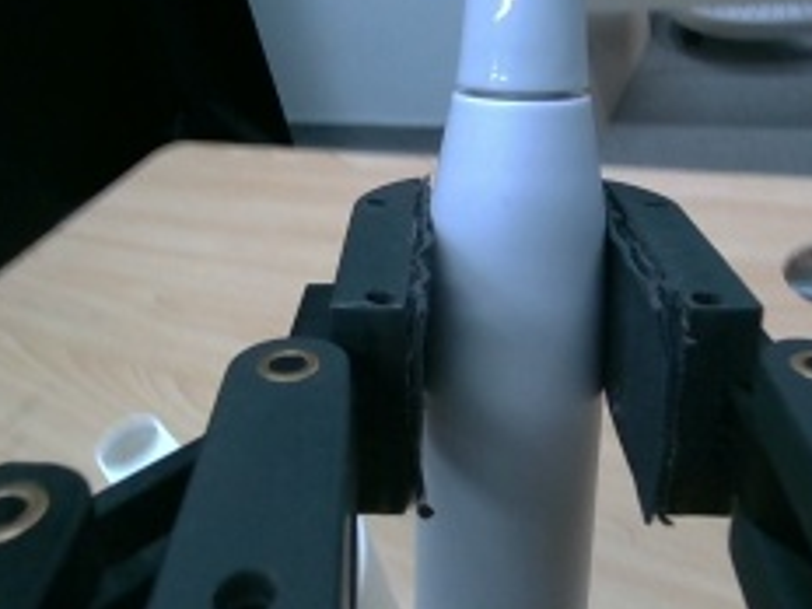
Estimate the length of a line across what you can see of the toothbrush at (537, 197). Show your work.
Physical size: about 2.0 cm
Edge pixels: (431, 193), (599, 200)
Apparent size = sqrt((599 - 431)^2 + (200 - 193)^2) = 168 px
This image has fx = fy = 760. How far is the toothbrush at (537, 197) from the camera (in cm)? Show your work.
Distance from the camera = focal length * physical size / apparent size = 760 * 2.0 / 168 = 9.0 cm
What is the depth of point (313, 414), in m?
0.06
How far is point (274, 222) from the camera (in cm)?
53.8
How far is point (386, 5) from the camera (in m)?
1.33
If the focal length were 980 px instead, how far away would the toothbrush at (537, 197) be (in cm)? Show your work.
Distance from the camera = focal length * physical size / apparent size = 980 * 2.0 / 168 = 11.7 cm
